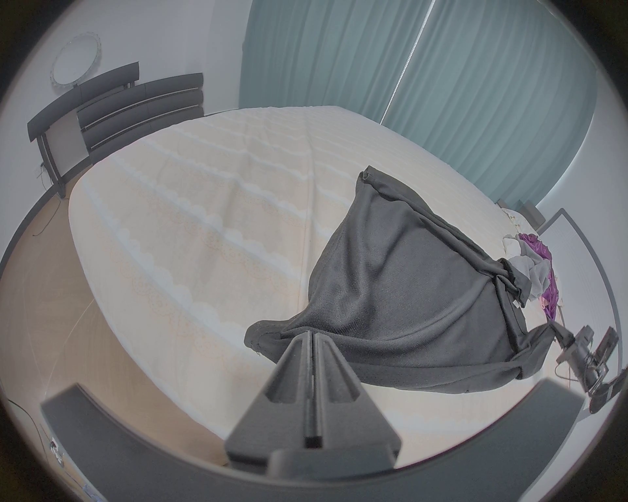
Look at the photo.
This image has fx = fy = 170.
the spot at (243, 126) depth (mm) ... 343
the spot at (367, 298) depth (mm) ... 138
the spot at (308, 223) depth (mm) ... 200
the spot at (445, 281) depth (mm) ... 188
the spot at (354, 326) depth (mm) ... 124
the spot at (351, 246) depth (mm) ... 169
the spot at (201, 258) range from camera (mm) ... 142
